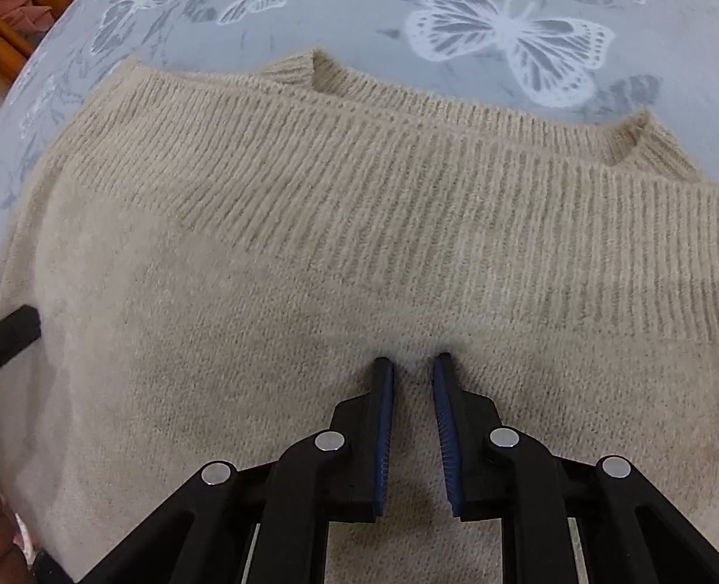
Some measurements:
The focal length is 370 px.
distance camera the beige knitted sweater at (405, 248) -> about 13.0 cm
